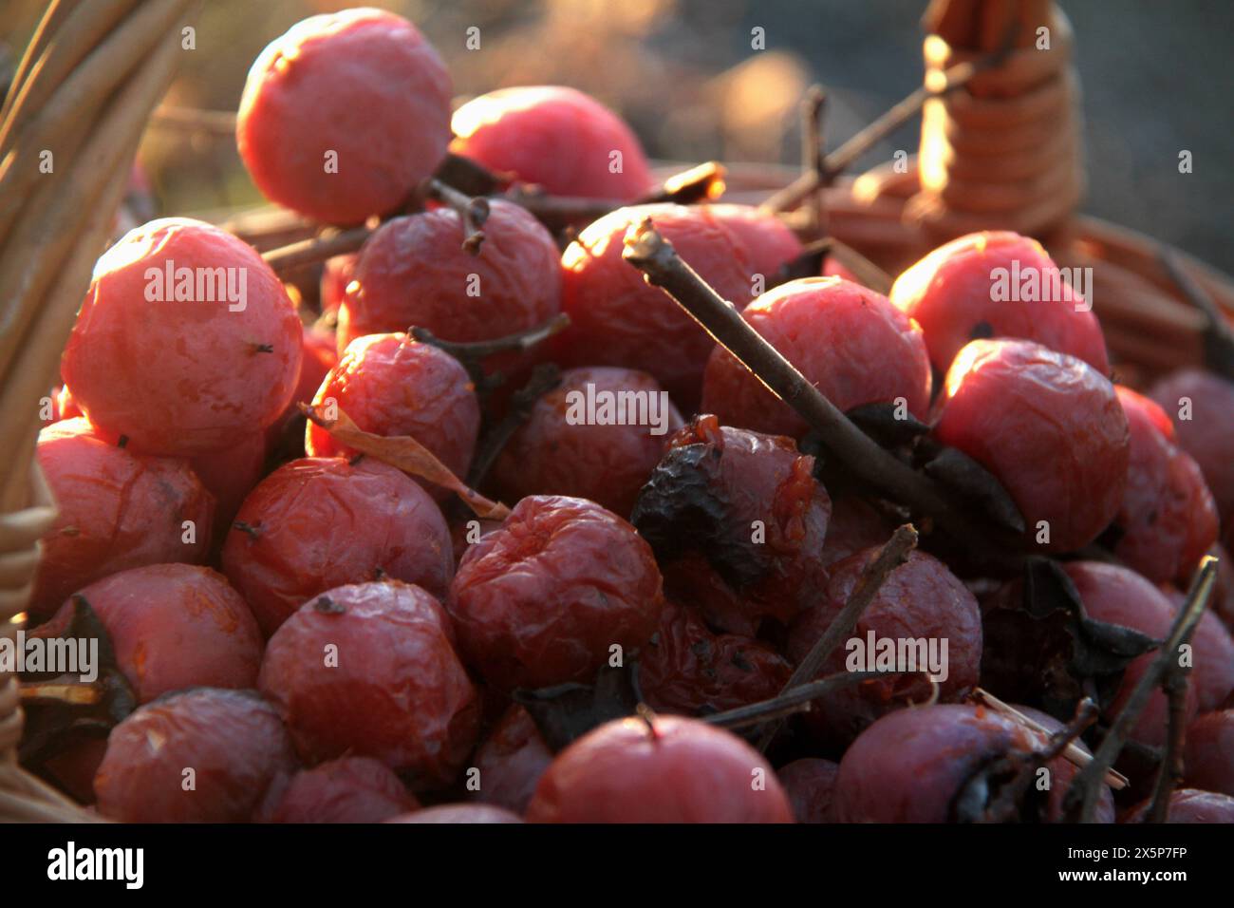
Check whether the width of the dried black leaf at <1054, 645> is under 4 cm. yes
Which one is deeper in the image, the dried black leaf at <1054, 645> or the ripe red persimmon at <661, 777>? the dried black leaf
